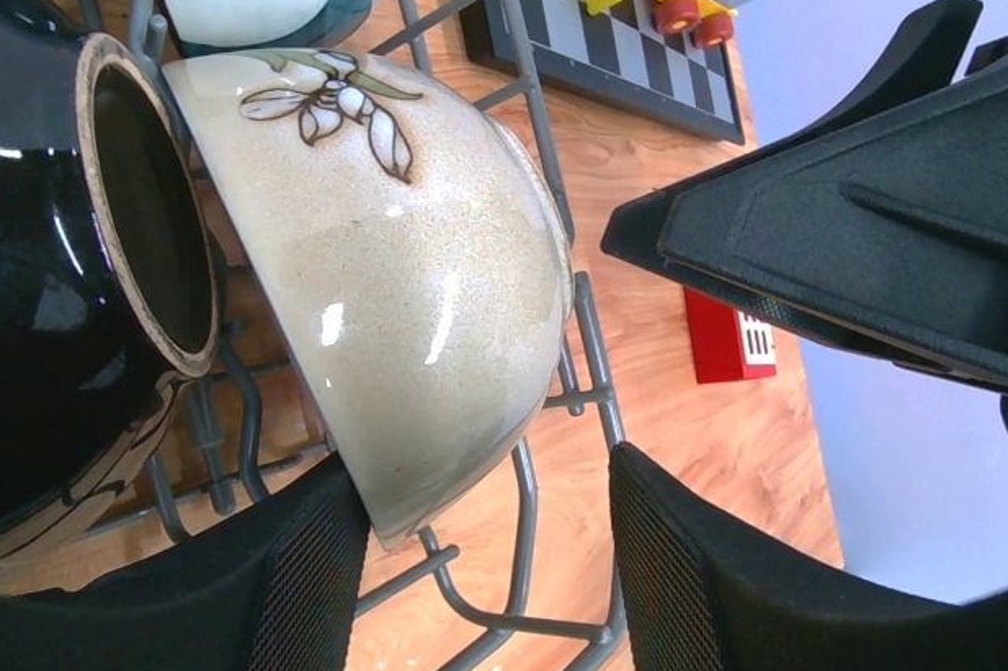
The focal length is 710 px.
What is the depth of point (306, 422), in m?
0.23
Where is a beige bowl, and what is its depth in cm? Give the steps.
Position in the image: (381, 188)
Edges: (319, 51), (504, 456)
Size in pixels = sqrt((504 - 319)**2 + (456 - 51)**2) = 445 px
True size ~ 8.1 cm
Depth = focal length * true size / size in pixels = 710 * 8.1 / 445 = 12.9 cm
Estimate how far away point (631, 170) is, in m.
0.44
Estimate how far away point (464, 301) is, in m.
0.12
